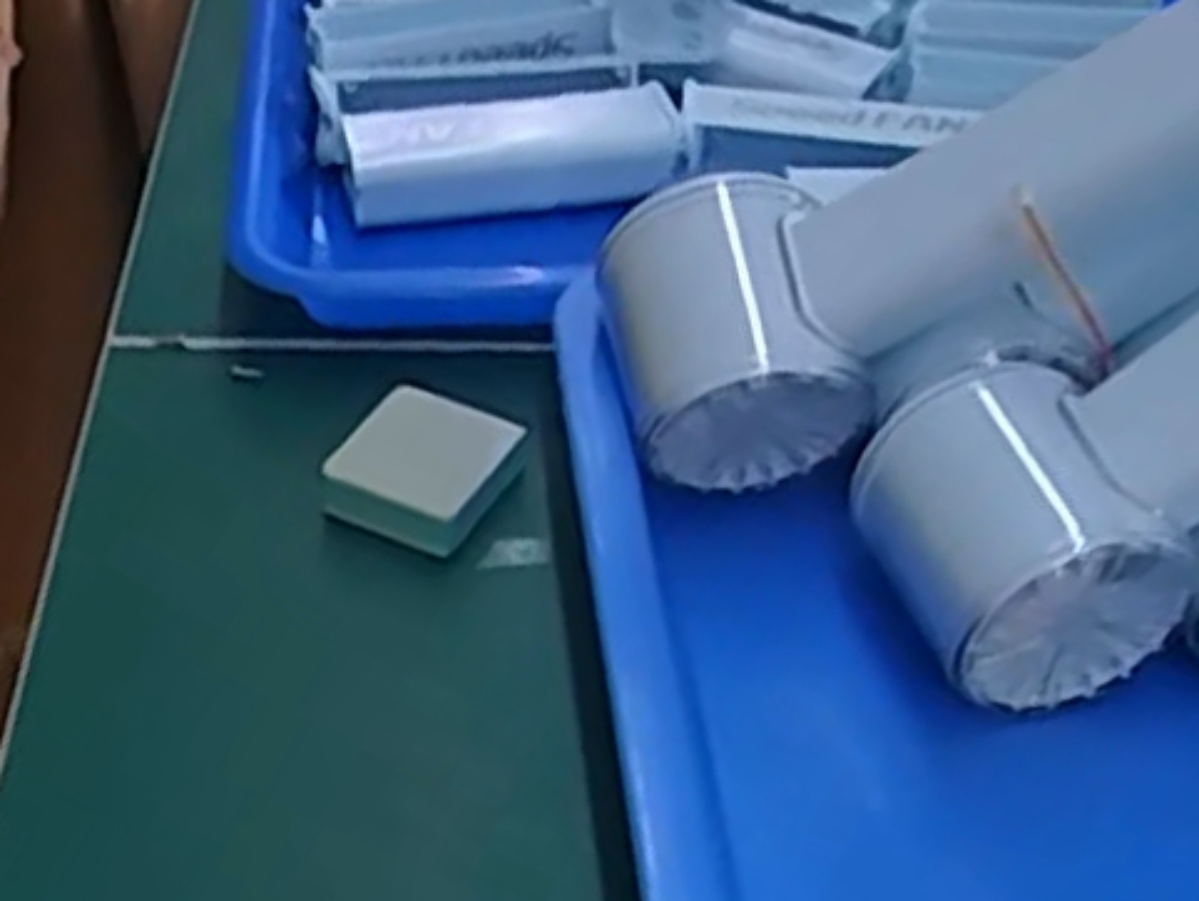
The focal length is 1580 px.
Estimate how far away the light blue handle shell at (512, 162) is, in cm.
47.4
